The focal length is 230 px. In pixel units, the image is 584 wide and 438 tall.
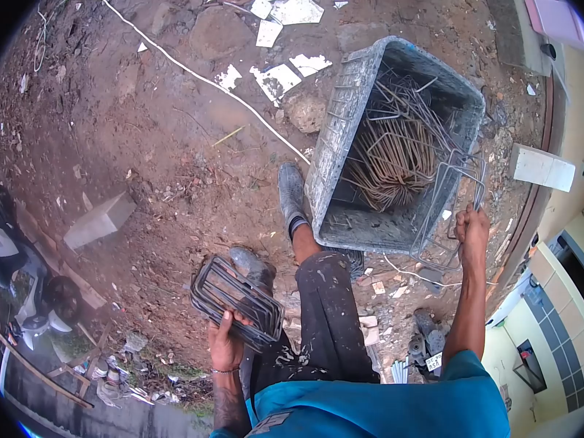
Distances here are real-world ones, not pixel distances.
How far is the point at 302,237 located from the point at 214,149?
0.495m

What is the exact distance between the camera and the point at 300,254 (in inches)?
26.80

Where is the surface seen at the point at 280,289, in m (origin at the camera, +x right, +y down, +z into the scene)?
(-0.071, 0.422, 1.312)

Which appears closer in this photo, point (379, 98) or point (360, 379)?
point (360, 379)

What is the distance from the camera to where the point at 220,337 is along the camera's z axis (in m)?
0.332

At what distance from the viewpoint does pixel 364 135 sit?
2.157ft

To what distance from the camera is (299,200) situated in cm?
89.3

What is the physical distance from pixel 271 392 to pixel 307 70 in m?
0.935

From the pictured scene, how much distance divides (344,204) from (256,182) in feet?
1.244

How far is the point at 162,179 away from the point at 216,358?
84.1 cm

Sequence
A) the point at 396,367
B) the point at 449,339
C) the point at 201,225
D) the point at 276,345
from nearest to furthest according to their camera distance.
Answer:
1. the point at 449,339
2. the point at 276,345
3. the point at 201,225
4. the point at 396,367

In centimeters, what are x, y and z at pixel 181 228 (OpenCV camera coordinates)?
(-56.0, 4.4, 104.2)

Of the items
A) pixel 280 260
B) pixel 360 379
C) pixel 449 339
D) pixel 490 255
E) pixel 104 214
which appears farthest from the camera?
pixel 490 255

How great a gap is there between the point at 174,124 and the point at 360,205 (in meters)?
0.853

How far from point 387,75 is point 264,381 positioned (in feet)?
3.210

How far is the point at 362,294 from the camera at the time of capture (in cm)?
141.4

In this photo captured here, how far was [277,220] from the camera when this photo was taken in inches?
40.32

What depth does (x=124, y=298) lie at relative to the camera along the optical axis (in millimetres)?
1454

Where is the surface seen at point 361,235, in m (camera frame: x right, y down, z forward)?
(0.230, 0.055, 0.720)

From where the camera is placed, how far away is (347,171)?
76.5cm

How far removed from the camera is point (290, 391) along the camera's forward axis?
339 mm

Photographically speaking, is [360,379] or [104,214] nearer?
[360,379]

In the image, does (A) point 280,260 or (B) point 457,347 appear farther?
(A) point 280,260
